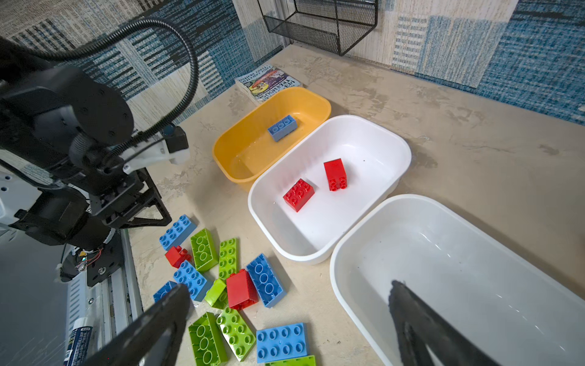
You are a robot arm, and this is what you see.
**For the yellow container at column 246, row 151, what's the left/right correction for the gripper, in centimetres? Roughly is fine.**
10 cm left

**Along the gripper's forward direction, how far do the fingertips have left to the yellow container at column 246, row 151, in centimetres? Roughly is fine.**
41 cm

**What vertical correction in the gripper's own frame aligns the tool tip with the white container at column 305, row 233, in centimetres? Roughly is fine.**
14 cm down

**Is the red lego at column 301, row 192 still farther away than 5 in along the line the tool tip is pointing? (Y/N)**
Y

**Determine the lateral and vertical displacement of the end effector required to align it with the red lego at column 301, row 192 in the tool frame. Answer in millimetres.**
26 mm right; 94 mm down

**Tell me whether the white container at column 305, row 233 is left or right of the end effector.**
Right

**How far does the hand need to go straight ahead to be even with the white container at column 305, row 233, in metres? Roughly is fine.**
0.21 m

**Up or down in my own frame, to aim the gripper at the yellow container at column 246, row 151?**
Down

